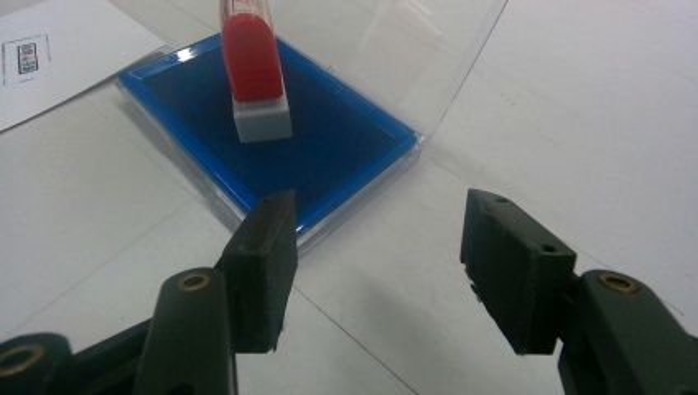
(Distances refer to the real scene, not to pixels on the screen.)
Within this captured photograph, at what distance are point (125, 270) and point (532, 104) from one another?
0.734ft

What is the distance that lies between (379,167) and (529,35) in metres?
0.181

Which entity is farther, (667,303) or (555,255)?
(667,303)

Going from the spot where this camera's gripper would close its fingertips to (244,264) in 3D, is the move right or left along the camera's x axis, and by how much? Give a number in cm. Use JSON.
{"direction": "left", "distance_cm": 2.9}

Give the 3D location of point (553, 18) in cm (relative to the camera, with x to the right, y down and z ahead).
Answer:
(15.5, -13.4, 26.7)

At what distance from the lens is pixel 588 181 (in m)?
0.180

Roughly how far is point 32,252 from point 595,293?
0.187m

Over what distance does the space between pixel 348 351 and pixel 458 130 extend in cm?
12.7

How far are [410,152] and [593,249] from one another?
0.301 ft

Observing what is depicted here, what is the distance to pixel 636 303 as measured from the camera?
60 millimetres

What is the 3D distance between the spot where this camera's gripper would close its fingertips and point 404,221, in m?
0.050

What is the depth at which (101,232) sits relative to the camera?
0.486 ft

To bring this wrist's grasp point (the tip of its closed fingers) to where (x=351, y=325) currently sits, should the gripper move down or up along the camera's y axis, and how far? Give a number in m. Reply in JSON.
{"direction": "down", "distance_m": 0.041}

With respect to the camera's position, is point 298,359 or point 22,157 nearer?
point 298,359

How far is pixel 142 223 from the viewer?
0.152 meters

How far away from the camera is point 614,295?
62 mm

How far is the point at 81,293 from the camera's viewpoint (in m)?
0.133

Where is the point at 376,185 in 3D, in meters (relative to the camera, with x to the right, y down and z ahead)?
(0.012, -0.005, 0.159)

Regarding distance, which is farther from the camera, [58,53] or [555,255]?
[58,53]

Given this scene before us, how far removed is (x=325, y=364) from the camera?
0.125m

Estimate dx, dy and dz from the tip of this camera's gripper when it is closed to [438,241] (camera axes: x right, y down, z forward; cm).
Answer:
(3.0, 1.3, 4.2)

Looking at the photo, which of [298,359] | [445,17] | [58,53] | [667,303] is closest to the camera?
[298,359]

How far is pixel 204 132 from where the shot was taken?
0.163 meters

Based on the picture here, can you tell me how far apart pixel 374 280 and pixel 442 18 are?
0.678ft

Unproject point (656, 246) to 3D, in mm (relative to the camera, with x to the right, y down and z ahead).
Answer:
(140, 22, 161)

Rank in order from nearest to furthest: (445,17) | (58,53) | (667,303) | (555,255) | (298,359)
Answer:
(555,255) < (298,359) < (667,303) < (58,53) < (445,17)

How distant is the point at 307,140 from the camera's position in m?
0.163
